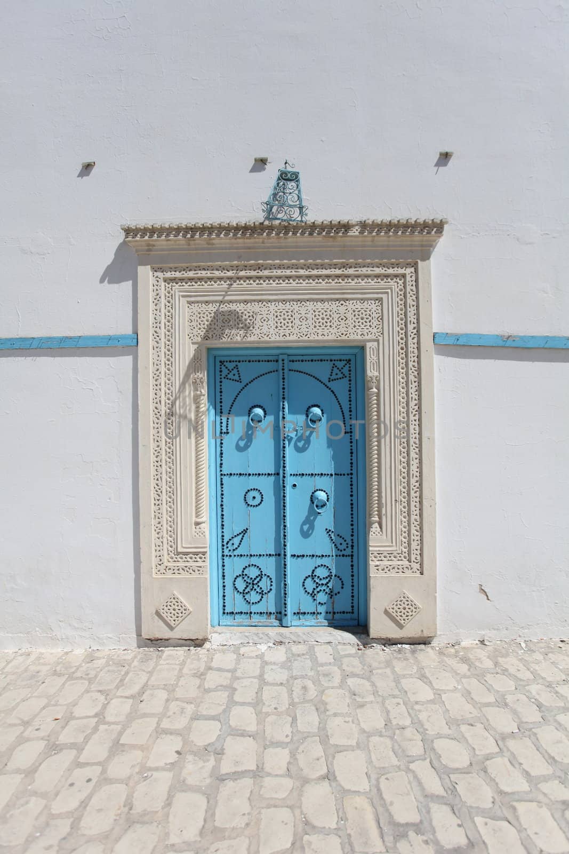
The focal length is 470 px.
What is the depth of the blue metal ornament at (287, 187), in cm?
297.1
